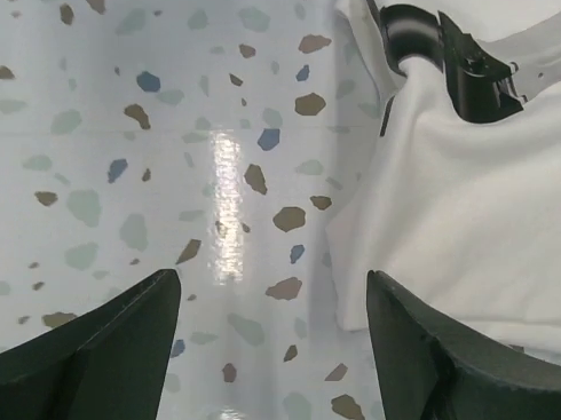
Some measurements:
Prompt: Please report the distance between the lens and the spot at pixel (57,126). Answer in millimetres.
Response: 267 millimetres

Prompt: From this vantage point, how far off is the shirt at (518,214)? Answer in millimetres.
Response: 233 millimetres

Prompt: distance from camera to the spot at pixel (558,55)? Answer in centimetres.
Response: 24.3 centimetres

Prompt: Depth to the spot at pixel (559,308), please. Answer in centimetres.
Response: 24.5 centimetres

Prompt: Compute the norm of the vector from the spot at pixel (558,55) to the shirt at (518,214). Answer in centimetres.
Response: 9.5 centimetres

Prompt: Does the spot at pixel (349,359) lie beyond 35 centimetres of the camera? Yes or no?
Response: no

